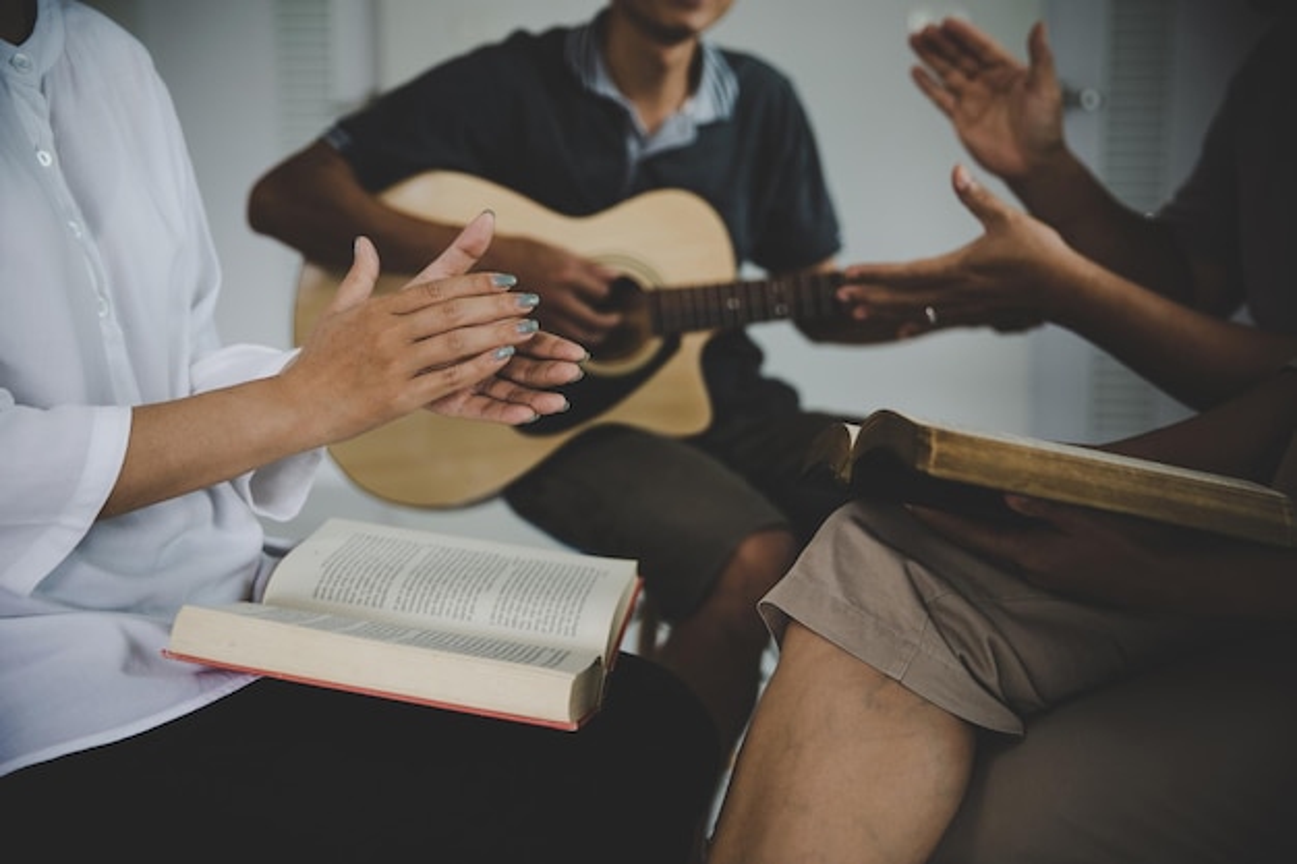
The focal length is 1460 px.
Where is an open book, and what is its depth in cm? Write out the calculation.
Location: (427, 624)
Endpoints: (179, 616), (622, 628)
Span in the image = sqrt((622 - 179)^2 + (628 - 616)^2) = 443 px
Real span: about 25.2 cm
Depth = focal length * real span / span in the image = 1460 * 25.2 / 443 = 83.1 cm
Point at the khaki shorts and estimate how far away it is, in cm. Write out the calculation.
Location: (964, 622)
Endpoints: (786, 577), (1229, 635)
Span in the image = sqrt((1229 - 786)^2 + (635 - 577)^2) = 447 px
Real span: about 25.1 cm
Depth = focal length * real span / span in the image = 1460 * 25.1 / 447 = 82.0 cm
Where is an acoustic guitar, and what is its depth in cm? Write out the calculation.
Location: (618, 371)
Endpoints: (332, 446), (838, 276)
Span in the image = sqrt((838 - 332)^2 + (446 - 276)^2) = 534 px
Real span: about 52.6 cm
Depth = focal length * real span / span in the image = 1460 * 52.6 / 534 = 143.8 cm
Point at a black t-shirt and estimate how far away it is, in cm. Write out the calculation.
Location: (597, 168)
Endpoints: (386, 94), (838, 235)
Span in the image = sqrt((838 - 386)^2 + (235 - 94)^2) = 473 px
Real span: about 49.5 cm
Depth = focal length * real span / span in the image = 1460 * 49.5 / 473 = 152.8 cm
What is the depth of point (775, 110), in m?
1.619
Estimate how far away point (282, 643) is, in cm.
75.8
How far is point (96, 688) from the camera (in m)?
0.768
